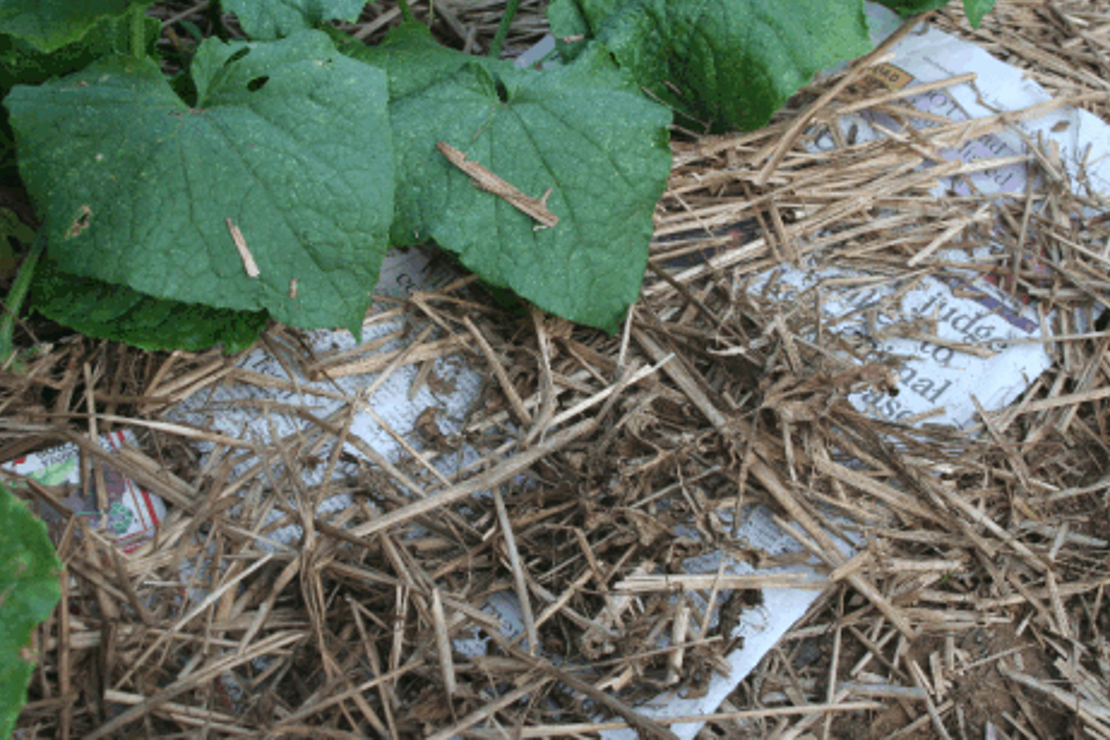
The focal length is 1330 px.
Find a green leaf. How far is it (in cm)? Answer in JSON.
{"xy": [219, 176], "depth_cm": 49.8}
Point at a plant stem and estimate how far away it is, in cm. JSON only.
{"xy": [3, 330], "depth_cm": 51.9}
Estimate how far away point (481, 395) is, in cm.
55.4
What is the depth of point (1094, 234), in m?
0.62
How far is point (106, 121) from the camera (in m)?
0.50
